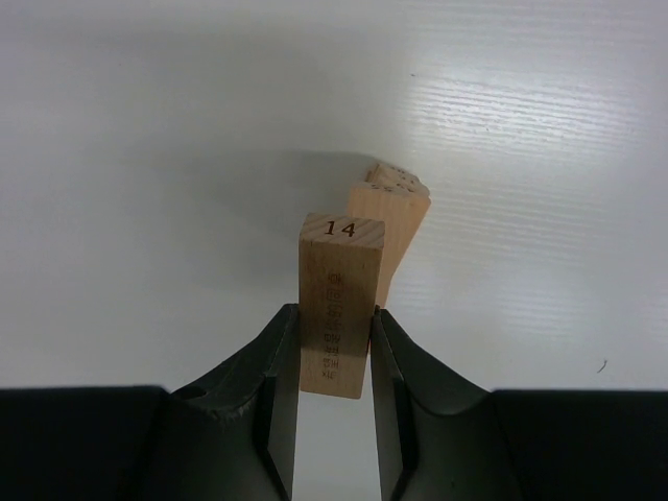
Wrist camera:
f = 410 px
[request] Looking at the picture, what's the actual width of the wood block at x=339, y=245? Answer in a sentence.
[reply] The wood block at x=339, y=245 is roughly 0.9 in across.
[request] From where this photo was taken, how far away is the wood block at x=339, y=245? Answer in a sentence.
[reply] From where the picture was taken, the wood block at x=339, y=245 is about 4.6 in away.
